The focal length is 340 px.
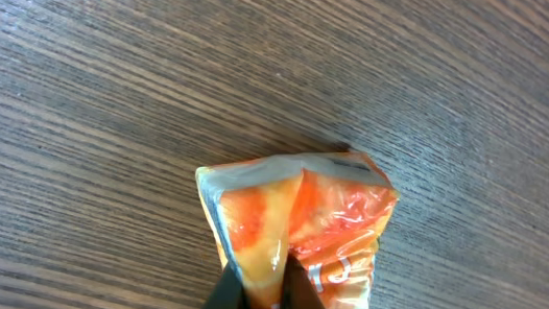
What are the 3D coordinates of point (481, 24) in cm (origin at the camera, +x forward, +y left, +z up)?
(10.8, -6.5, 4.1)

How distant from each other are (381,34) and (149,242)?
0.095 m

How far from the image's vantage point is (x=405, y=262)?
128 millimetres

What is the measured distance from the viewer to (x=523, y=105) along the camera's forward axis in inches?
4.70

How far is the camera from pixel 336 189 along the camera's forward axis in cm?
8.9

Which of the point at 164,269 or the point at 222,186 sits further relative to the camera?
the point at 164,269

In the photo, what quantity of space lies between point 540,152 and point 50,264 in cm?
17.1

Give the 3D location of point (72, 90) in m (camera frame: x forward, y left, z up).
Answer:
(0.088, 0.054, 0.017)

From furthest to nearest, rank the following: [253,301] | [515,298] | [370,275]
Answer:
[515,298] > [370,275] > [253,301]

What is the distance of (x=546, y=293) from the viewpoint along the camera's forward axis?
0.148 metres

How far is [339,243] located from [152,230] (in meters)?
0.057

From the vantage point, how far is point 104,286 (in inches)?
4.18

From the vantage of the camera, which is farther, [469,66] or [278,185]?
[469,66]

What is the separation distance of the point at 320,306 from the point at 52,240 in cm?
8.2

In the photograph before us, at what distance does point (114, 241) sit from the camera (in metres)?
0.103

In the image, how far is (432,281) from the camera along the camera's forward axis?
133mm

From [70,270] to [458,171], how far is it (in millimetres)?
133

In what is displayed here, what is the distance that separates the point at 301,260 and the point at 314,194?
0.019 metres

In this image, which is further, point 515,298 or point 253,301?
point 515,298

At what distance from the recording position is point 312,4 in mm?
95

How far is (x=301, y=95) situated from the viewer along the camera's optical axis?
0.334ft

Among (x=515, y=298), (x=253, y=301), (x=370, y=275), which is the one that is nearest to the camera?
(x=253, y=301)

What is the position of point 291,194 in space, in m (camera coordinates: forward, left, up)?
(0.082, -0.004, -0.010)
